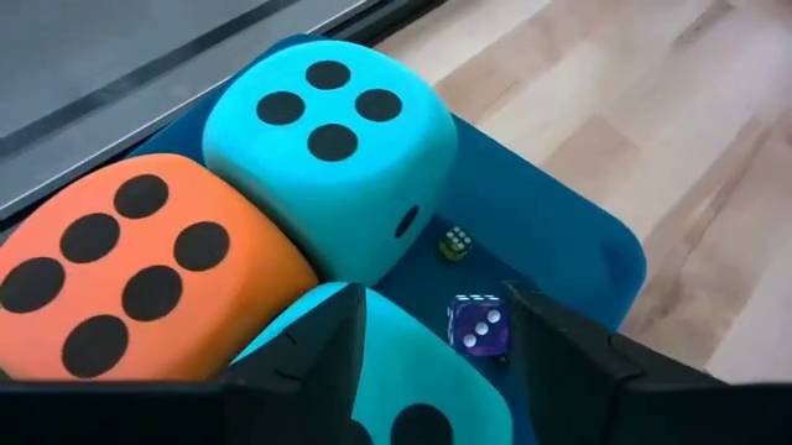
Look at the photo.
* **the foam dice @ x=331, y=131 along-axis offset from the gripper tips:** 47 millimeters.
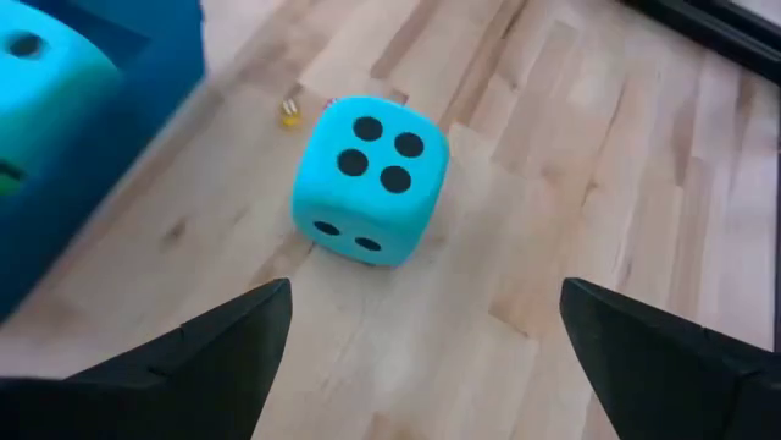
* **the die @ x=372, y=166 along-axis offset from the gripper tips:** 121 millimeters.
